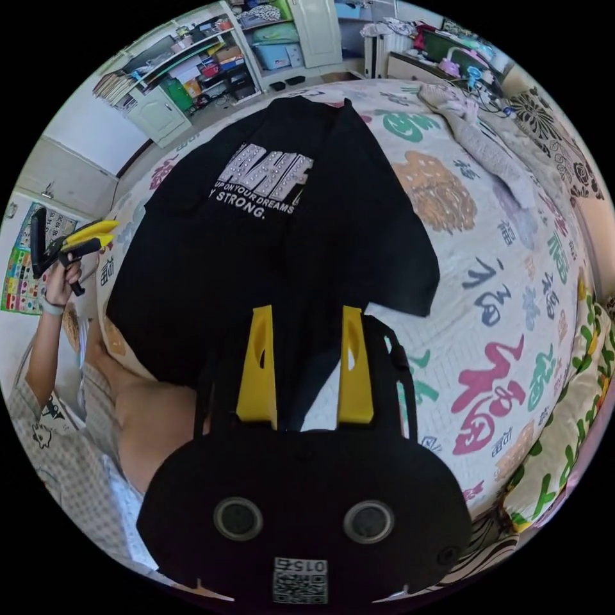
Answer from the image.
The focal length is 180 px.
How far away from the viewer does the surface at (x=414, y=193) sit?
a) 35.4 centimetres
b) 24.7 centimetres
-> b) 24.7 centimetres
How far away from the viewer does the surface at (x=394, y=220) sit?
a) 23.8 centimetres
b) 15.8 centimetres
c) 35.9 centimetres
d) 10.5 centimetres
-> a) 23.8 centimetres
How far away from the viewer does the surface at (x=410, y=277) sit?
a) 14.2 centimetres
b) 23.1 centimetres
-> b) 23.1 centimetres
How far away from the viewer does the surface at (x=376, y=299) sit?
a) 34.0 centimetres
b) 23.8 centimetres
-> b) 23.8 centimetres
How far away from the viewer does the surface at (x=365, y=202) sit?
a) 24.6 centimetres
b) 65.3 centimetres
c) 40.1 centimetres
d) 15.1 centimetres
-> a) 24.6 centimetres
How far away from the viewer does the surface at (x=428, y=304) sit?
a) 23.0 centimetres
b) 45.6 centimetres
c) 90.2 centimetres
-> a) 23.0 centimetres
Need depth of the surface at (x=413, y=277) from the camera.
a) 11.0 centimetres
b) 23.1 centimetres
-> b) 23.1 centimetres
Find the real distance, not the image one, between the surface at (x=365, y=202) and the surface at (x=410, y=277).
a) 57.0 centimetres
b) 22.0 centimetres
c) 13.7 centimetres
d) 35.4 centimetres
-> c) 13.7 centimetres
